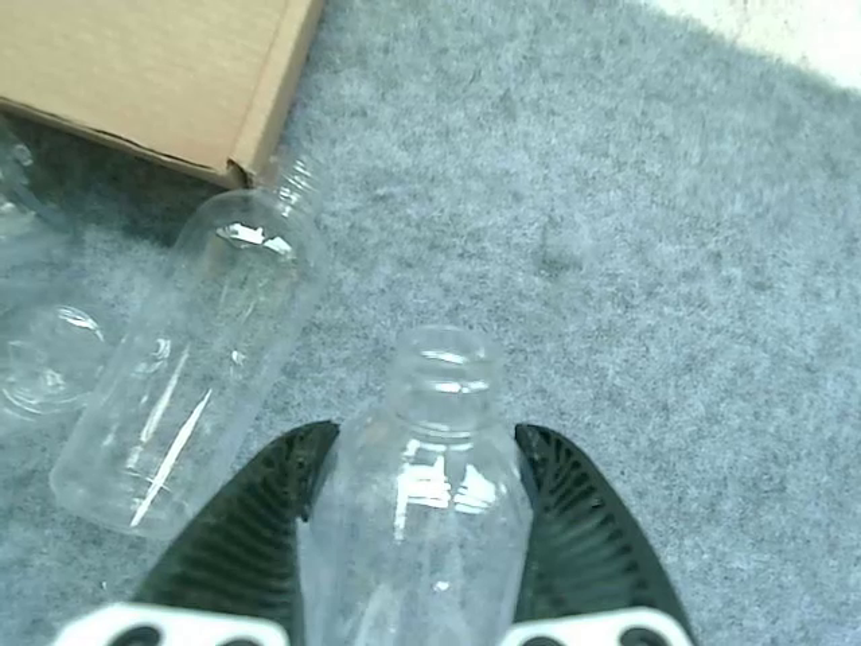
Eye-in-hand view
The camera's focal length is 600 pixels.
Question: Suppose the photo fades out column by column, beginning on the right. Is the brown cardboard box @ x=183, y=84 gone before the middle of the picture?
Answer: no

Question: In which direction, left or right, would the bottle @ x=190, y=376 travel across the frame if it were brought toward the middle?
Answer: right

